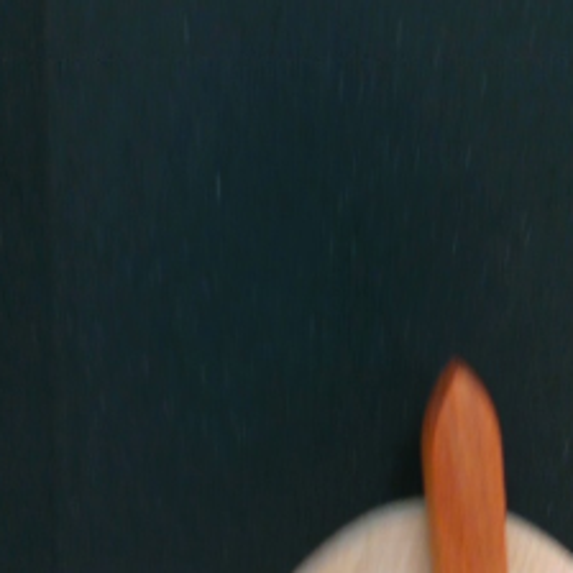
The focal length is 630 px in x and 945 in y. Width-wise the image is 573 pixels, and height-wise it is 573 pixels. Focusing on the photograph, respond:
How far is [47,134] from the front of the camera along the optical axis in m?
0.16

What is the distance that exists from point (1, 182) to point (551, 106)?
14.0 centimetres

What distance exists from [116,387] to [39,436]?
2.0 centimetres

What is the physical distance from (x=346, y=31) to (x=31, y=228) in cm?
8.5

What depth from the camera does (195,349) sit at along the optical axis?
161 millimetres

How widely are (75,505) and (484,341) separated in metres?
0.11

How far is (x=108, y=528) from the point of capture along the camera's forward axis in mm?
161

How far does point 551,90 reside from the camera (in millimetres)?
165

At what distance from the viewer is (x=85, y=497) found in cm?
16.0

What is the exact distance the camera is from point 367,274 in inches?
6.44

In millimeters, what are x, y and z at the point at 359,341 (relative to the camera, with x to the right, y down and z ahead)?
(17, 9, 164)

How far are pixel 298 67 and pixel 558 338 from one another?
0.273 ft

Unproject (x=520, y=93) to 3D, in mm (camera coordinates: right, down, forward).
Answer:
(58, -34, 164)

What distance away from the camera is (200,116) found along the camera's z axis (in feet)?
0.52

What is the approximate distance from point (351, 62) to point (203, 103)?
0.126 ft

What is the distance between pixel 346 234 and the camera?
163 millimetres

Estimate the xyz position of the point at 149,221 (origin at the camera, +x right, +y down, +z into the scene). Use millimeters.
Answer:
(-37, -11, 159)

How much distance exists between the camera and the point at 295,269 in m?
0.16
